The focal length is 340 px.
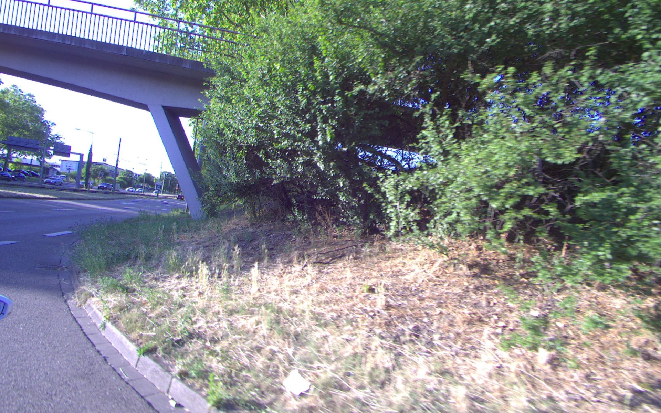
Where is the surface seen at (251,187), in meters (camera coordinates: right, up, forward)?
(-2.15, 0.72, 9.03)

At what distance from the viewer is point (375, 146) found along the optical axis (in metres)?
5.89

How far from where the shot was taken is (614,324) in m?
3.65

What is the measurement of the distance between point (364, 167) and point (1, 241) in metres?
8.66

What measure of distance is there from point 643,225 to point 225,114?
6352mm

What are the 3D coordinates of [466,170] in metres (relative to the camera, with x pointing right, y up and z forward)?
(1.39, 0.45, 3.51)

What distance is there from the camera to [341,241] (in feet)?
22.0

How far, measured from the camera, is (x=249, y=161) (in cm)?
817

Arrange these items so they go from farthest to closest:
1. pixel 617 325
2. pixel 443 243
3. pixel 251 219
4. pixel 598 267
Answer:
pixel 251 219 > pixel 443 243 > pixel 617 325 > pixel 598 267

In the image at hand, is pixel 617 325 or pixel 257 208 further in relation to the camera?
pixel 257 208

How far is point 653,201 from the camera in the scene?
2981mm

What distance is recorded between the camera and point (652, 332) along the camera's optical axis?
328 cm

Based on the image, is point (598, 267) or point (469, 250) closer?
point (598, 267)

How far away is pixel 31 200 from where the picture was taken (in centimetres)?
2160

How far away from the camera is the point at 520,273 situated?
14.8 feet

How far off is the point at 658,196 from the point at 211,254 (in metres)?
6.52

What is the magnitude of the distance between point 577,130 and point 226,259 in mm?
5346

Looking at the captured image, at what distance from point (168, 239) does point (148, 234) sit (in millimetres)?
799

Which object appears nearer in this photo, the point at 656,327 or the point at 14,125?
the point at 656,327

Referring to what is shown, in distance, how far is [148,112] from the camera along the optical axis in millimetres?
12568

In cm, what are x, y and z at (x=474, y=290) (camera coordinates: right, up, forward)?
(184, -93, 438)

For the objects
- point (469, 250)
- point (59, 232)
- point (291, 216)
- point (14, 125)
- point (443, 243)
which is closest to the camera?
point (469, 250)

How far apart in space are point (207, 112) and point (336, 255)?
4.29 m
